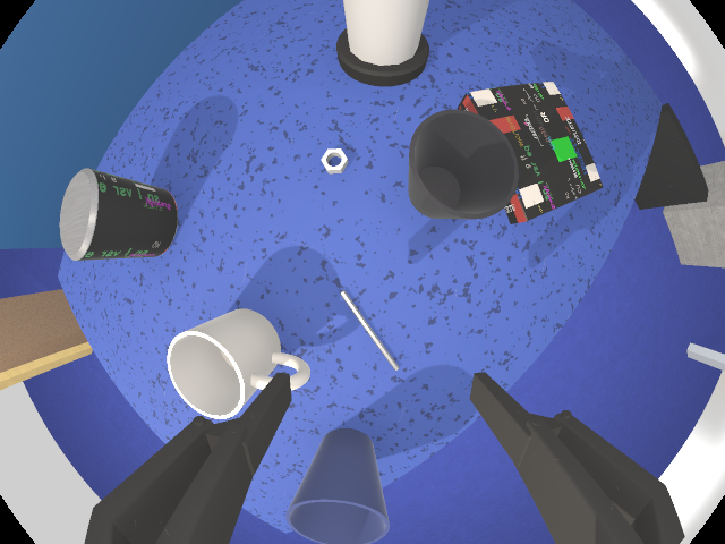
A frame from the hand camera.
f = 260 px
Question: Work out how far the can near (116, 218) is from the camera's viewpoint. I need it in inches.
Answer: 5

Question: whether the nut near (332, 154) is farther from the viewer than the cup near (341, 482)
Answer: Yes.

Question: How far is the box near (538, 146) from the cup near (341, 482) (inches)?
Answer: 12

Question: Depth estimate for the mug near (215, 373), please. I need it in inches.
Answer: 8

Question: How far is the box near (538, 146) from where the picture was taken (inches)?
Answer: 7

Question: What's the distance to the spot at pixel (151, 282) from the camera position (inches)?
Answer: 9

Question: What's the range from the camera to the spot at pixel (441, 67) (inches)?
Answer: 8

